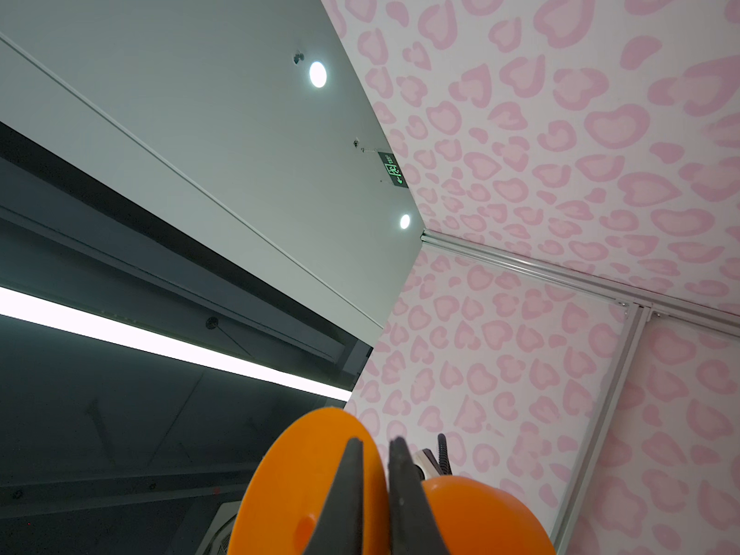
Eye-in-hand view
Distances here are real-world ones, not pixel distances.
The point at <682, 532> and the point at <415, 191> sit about eighty-two centimetres from each other.
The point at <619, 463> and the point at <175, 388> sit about two hundred eighty-one centimetres from each other.
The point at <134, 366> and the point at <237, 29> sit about two hundred eleven centimetres from each other.
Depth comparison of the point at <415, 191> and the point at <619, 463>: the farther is the point at <415, 191>.
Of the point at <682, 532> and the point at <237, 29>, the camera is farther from the point at <237, 29>.
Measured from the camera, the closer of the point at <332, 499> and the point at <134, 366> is the point at <332, 499>.
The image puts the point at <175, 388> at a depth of two hundred forty-eight centimetres.
